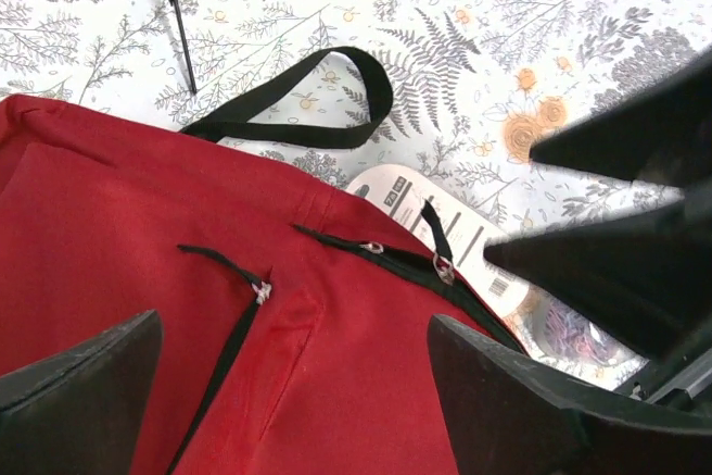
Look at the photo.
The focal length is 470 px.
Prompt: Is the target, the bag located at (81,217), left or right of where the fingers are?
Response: left

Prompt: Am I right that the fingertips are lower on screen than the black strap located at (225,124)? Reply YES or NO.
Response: YES

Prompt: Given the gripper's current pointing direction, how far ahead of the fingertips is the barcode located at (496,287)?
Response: 14.5cm

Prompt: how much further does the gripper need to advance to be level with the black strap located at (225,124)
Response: 22.8cm

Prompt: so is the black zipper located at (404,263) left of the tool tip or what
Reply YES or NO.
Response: NO

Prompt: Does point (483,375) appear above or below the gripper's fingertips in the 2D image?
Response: below

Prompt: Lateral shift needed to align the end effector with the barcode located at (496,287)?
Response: 16.3cm right

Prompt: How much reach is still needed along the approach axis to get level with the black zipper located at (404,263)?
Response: 9.7cm

